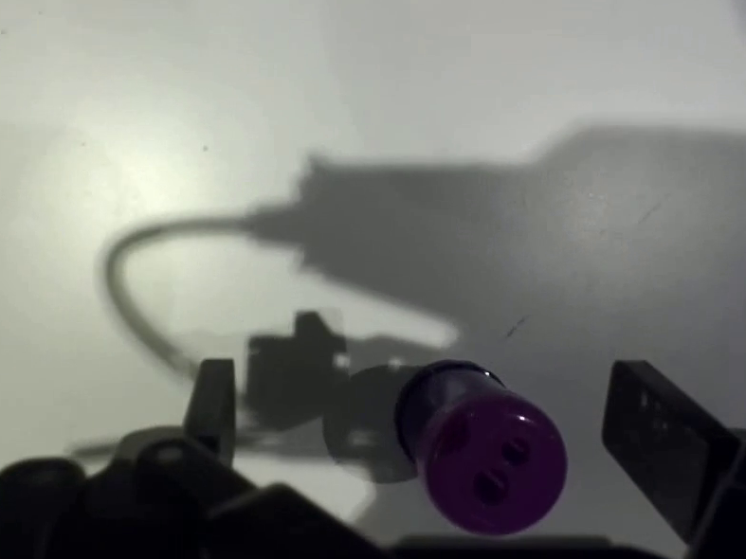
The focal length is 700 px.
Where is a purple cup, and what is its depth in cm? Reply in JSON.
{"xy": [481, 441], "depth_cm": 21.2}
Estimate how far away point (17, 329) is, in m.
0.263
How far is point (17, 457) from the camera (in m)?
0.268
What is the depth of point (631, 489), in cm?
27.6
